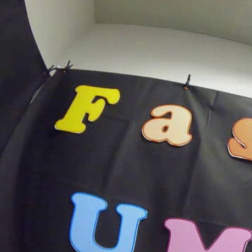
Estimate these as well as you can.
Which is closer: the surface at [55, 108], the surface at [88, 162]?
Answer: the surface at [88, 162]
Give the depth of the surface at [169, 168] relative to the camera.
Answer: 65.3 cm
Say the depth of the surface at [113, 129].
Answer: 78.6 cm
What distance is the surface at [180, 190] from the camera at?
Answer: 60.4 cm
From the camera's point of view, which is nearer: the surface at [65, 157] or the surface at [173, 202]?
Answer: the surface at [173, 202]
What's the length of the vector from the surface at [55, 108] to the surface at [65, 157]?
Answer: 26.7 cm
